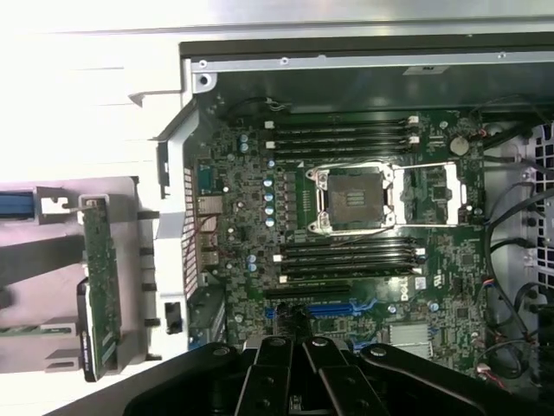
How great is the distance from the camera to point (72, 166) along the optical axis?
371mm

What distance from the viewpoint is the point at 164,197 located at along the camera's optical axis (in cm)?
22.4

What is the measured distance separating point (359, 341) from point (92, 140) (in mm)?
364

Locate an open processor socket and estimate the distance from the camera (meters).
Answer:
[355, 198], 0.359 meters

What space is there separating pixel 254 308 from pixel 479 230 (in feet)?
0.844

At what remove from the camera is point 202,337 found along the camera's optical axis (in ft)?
0.820

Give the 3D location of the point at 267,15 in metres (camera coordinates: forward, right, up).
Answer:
(0.367, -0.010, 0.213)

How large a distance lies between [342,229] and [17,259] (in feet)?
0.956

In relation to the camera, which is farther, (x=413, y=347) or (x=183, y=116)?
(x=413, y=347)

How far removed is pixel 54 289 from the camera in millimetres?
369

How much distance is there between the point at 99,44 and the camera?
0.365 metres

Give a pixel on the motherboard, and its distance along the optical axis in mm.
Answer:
(242,198), 357 mm

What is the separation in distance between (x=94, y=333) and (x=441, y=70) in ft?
1.142

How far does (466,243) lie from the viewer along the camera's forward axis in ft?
1.206

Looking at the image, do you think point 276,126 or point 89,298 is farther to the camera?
point 276,126

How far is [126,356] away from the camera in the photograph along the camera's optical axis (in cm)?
34.8

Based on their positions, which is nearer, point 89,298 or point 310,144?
point 89,298

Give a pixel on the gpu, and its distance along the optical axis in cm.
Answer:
[99,287], 30.7 cm

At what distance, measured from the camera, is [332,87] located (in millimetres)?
265

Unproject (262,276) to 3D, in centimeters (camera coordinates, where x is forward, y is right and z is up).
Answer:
(36.1, -1.4, -6.8)
